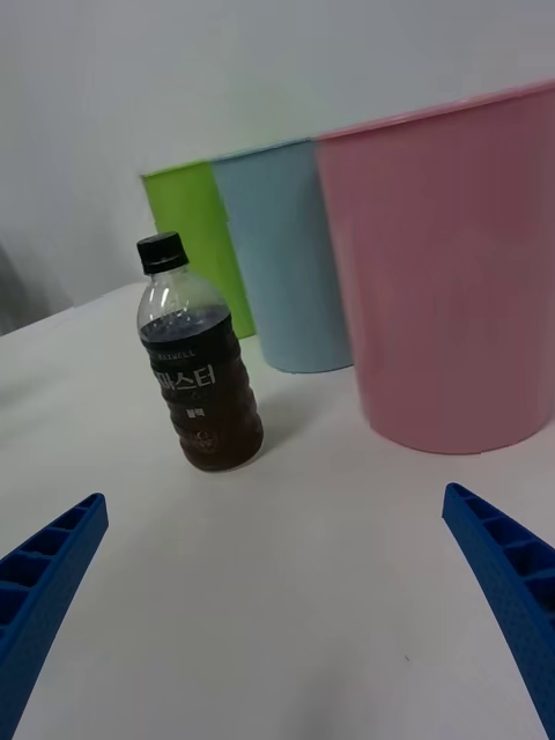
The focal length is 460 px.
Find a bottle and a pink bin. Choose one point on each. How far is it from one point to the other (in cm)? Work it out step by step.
Bottle: pixel (190, 338), depth ≈ 31.0 cm
Pink bin: pixel (445, 252), depth ≈ 26.3 cm
Gap across the image ≈ 16.3 cm
Depth gap = 31.0 - 26.3 = 4.7 cm
Distance = √(gap across the image² + depth gap²) = √(16.3² + 4.7²) = 17.0 cm
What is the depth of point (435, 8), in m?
0.401
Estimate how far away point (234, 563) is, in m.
0.283
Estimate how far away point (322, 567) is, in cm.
26.8
